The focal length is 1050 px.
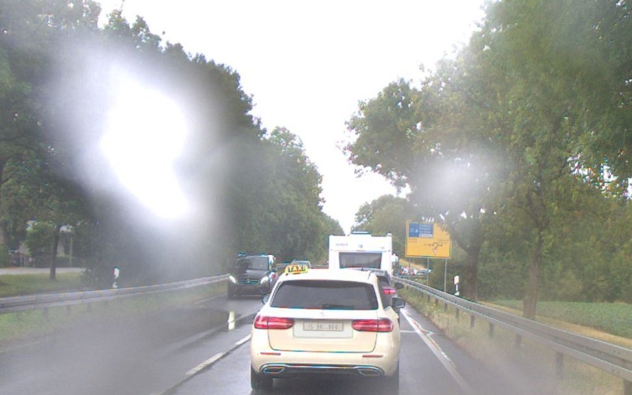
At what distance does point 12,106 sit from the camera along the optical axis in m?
36.9

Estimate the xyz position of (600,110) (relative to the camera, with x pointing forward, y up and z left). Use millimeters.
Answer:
(14654, 1178, -4015)

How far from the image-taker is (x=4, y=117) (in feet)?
125

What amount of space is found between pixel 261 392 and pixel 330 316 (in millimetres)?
1423

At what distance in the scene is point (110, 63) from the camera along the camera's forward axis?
4455 cm

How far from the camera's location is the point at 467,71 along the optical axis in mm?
33681

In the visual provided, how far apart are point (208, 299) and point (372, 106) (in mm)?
14786

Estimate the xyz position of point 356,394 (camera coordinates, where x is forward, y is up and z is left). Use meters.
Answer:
(12.16, -2.20, -0.47)

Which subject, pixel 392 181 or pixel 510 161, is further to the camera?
pixel 392 181

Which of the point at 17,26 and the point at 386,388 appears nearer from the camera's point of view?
the point at 386,388

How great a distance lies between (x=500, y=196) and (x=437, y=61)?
182 inches

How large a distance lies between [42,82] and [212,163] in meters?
12.0

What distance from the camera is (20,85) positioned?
119ft

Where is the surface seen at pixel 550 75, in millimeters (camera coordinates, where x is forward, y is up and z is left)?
(15168, 1691, -3406)

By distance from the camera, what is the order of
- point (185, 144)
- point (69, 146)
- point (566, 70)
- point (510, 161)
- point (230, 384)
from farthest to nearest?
point (185, 144) > point (69, 146) > point (510, 161) > point (566, 70) > point (230, 384)

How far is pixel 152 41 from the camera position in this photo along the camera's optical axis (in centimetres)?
4966

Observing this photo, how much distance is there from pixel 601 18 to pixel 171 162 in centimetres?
3567

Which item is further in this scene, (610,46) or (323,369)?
(610,46)

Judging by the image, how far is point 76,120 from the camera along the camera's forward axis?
3675 centimetres

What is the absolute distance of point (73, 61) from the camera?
43.0 meters

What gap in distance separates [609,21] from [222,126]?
109ft

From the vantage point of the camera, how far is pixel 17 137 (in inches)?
1537

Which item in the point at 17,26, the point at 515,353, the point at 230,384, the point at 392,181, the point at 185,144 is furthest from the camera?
the point at 392,181
